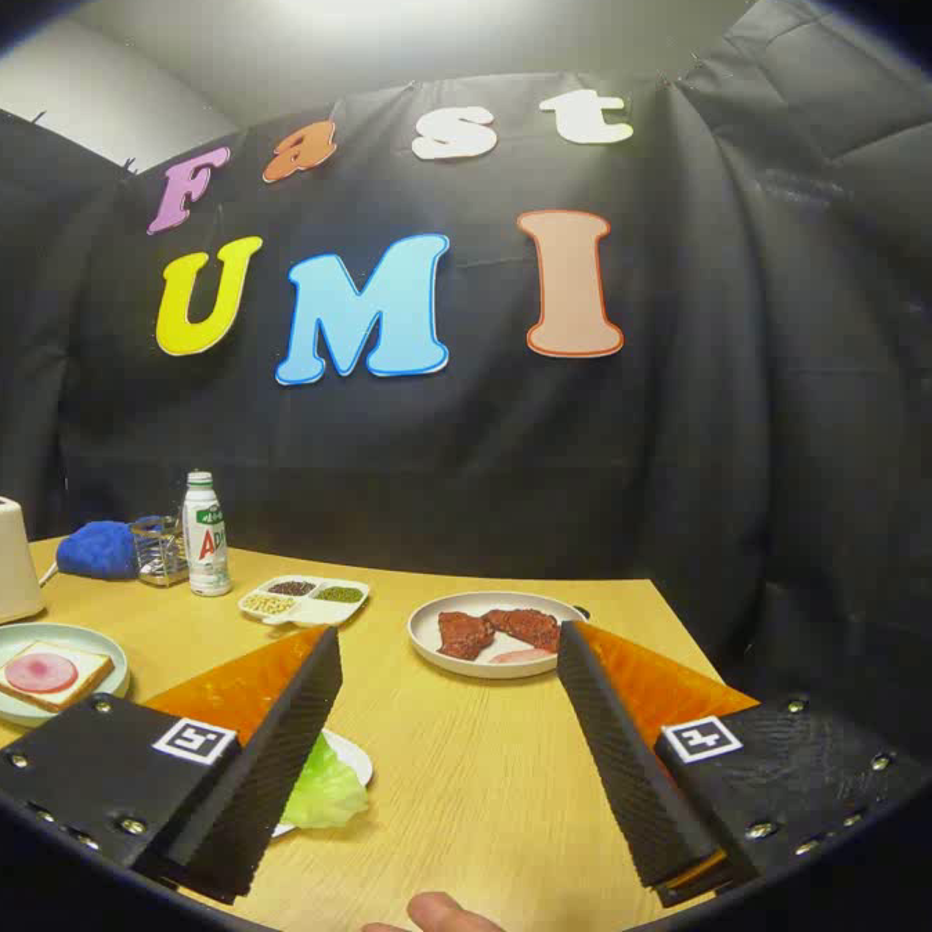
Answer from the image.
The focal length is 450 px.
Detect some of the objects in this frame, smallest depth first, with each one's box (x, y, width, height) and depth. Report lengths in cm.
1. brown meat slice: [438, 611, 57, 50], 43.2 cm
2. pan with meat: [409, 590, 177, 89], 44.0 cm
3. brown meat slice: [484, 608, 75, 45], 44.4 cm
4. white plate: [408, 590, 178, 89], 45.6 cm
5. white divided dish: [239, 575, 132, 51], 50.7 cm
6. blue cloth: [57, 521, 81, 58], 55.2 cm
7. white bottle: [183, 470, 48, 126], 56.4 cm

